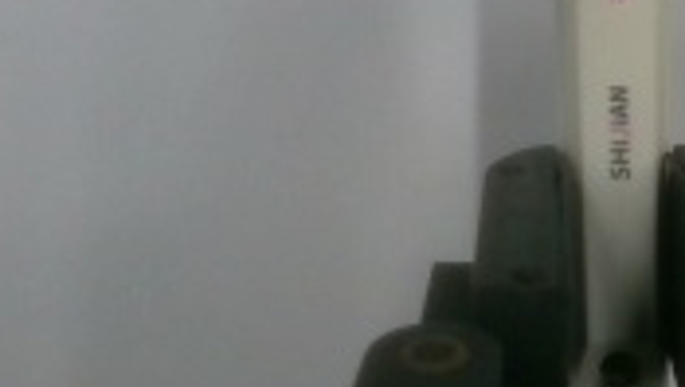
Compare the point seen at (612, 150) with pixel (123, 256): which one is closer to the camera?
the point seen at (612, 150)
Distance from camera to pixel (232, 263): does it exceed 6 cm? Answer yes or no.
yes
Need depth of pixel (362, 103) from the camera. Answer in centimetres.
approx. 14.5 cm
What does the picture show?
A long, pale object with lettering on it stands between dark gripper parts at the right, in front of a plain grey surface.
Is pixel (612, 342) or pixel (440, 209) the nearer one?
pixel (612, 342)
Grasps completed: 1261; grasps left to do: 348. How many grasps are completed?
1261 grasps are completed.
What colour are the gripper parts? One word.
Black
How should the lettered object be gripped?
Gently, by its two sides.
